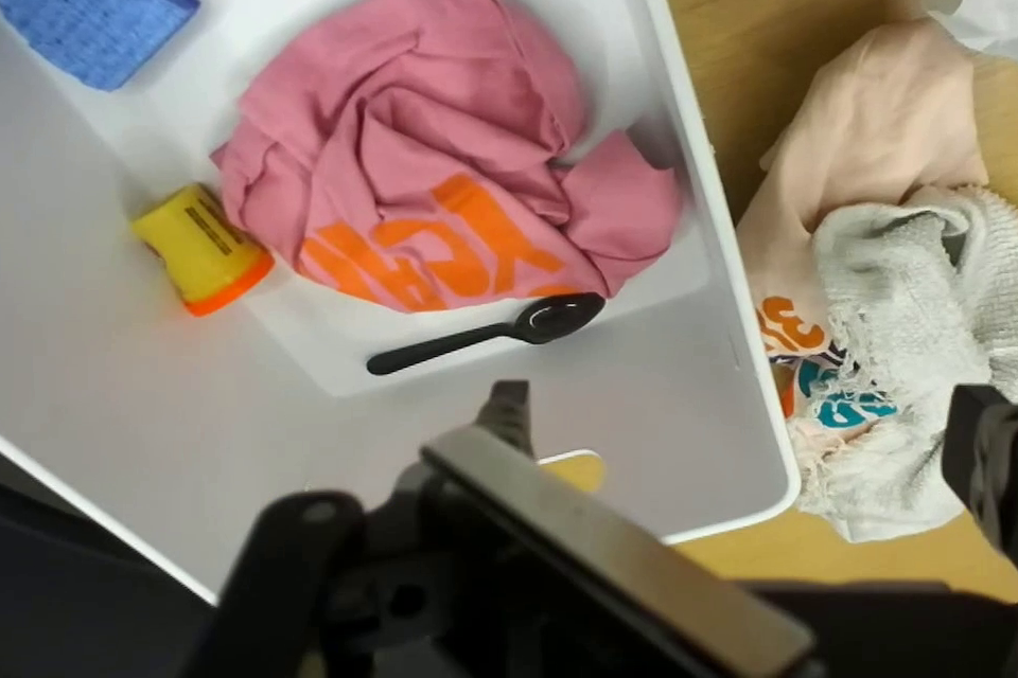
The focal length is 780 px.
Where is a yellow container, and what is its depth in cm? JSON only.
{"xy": [221, 263], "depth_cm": 39.5}
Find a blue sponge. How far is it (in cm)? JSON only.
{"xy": [93, 3], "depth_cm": 32.2}
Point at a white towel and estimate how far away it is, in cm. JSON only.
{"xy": [960, 305], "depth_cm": 40.1}
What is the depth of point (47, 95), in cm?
36.4
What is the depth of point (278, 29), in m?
0.35
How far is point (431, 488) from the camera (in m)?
0.11
